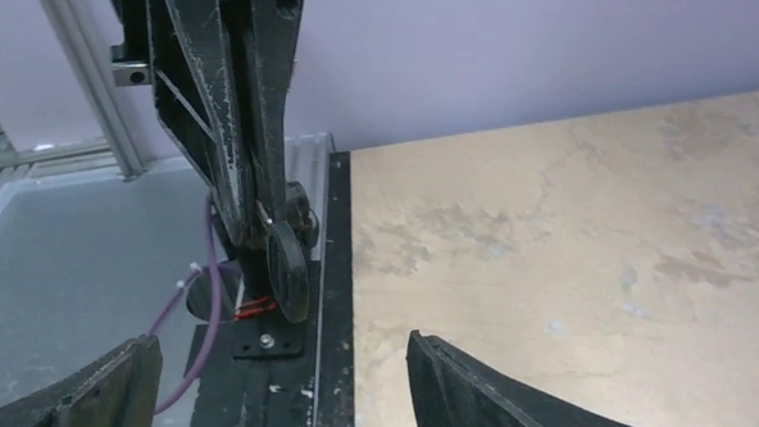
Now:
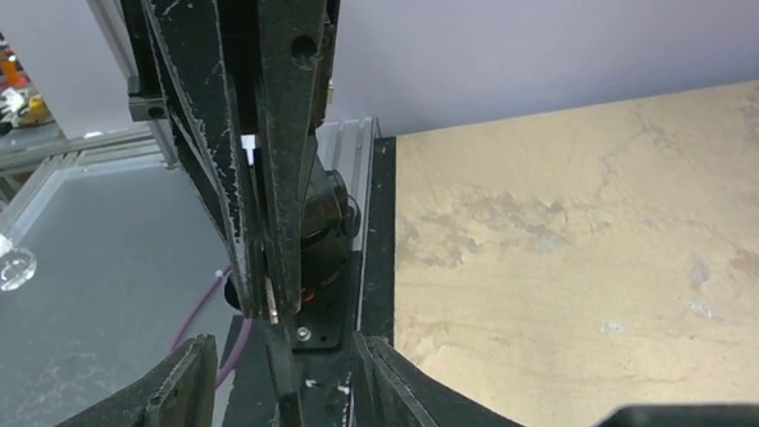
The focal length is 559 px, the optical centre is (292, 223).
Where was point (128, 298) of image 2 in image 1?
[87, 310]
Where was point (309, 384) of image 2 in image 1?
[273, 389]
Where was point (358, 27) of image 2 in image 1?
[314, 46]
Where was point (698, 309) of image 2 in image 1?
[628, 309]
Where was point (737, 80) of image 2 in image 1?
[657, 103]
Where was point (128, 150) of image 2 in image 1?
[83, 163]
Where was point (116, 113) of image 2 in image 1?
[69, 124]
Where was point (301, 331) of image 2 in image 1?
[264, 338]
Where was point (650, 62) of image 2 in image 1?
[582, 85]
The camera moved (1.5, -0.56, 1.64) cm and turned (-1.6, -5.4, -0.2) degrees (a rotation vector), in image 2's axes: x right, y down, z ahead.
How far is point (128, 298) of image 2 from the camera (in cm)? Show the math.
In image 1: (87, 310)
Lens distortion: small
With the camera's turn undone = (87, 310) rotated by (1.6, 5.4, 0.2) degrees = (145, 291)
Parallax in x = 145 − 128 = 17 px
Pixels from centre = 145 − 292 = -147 px
Depth = (focal length × move right − pixels from centre × move ahead) ÷ parallax = (559 × 1.5 − (-147) × 1.64) ÷ 17 = (838.5 − (-241.08)) ÷ 17 = 1079.58 ÷ 17 = 63.5 cm
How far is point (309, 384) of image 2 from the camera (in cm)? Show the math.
In image 1: (273, 389)
Lens distortion: small
With the camera's turn undone = (273, 389) rotated by (1.6, 5.4, 0.2) degrees = (325, 372)
Parallax in x = 325 − 309 = 16 px
Pixels from centre = 325 − 292 = 33 px
Depth = (focal length × move right − pixels from centre × move ahead) ÷ parallax = (559 × 1.5 − 33 × 1.64) ÷ 16 = (838.5 − 54.12) ÷ 16 = 784.38 ÷ 16 = 49.0 cm
